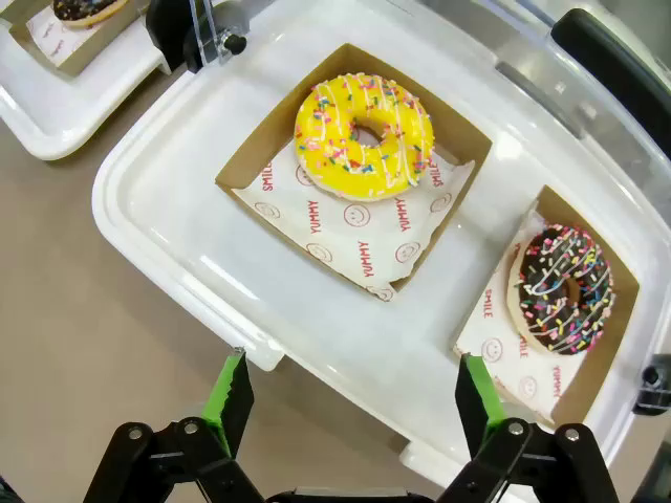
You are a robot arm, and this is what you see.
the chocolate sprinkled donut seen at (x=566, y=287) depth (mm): 228
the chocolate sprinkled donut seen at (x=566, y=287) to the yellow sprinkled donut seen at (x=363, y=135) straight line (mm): 175
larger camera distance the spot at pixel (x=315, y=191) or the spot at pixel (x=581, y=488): spot at pixel (x=315, y=191)
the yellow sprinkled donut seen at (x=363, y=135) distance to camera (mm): 249
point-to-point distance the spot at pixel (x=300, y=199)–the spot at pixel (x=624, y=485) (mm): 413
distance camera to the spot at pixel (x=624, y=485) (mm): 252
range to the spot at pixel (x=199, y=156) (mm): 247
